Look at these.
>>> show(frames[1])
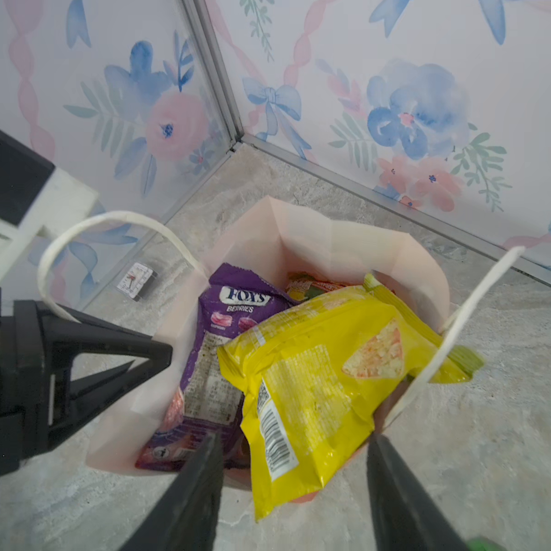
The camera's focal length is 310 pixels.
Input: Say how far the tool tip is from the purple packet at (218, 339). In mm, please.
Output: 162
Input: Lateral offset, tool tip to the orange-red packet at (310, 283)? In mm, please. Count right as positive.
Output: 18
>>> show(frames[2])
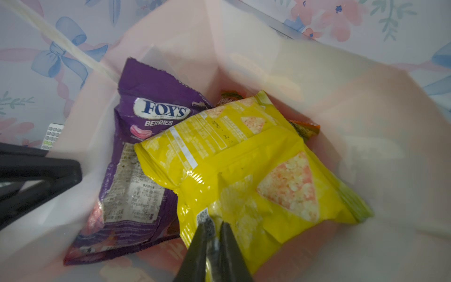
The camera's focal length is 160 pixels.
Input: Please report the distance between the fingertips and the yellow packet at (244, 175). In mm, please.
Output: 38
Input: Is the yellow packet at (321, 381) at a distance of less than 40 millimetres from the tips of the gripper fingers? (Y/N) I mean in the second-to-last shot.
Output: N
